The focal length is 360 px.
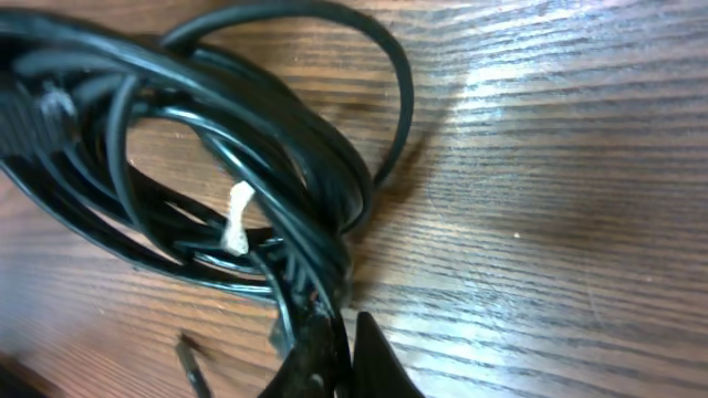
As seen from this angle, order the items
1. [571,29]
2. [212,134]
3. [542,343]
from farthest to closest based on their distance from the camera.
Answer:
1. [542,343]
2. [571,29]
3. [212,134]

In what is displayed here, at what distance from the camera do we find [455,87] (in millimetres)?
115

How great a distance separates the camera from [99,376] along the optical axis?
0.276 m

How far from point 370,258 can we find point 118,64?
0.105 m

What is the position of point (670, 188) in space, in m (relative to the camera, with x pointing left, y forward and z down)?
(-0.086, 0.095, -0.002)

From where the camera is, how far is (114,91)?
69 millimetres

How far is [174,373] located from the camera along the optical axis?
0.742ft

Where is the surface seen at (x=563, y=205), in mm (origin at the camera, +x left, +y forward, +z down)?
(-64, 108, 2)

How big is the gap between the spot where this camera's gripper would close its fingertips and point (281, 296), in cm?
2.5

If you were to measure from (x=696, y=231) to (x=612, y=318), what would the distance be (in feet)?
0.110

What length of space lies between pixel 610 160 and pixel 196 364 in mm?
225

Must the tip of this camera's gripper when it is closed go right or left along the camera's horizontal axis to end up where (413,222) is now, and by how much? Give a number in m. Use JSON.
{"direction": "right", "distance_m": 0.023}

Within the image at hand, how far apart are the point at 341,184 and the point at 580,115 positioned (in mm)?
71

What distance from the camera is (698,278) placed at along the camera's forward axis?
0.097m

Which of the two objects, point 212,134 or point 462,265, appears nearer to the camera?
point 212,134

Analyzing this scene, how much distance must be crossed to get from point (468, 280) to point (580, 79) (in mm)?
72

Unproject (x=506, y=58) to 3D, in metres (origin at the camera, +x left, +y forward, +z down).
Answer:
(-0.046, 0.106, -0.042)

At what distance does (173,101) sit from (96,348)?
28.2cm

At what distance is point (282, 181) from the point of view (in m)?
0.086

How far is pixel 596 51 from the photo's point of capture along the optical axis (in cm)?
9.6

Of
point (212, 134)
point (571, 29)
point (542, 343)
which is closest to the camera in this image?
point (212, 134)

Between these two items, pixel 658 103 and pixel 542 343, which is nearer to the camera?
pixel 658 103

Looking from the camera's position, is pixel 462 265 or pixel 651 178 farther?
pixel 462 265

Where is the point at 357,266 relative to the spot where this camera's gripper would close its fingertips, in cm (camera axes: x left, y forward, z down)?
(-0.3, 5.1, -0.7)

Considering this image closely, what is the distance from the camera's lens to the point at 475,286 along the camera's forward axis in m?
0.126

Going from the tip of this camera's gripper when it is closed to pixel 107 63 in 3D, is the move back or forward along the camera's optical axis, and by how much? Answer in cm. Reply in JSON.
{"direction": "back", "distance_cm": 3.0}

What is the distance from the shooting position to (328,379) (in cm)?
6.3
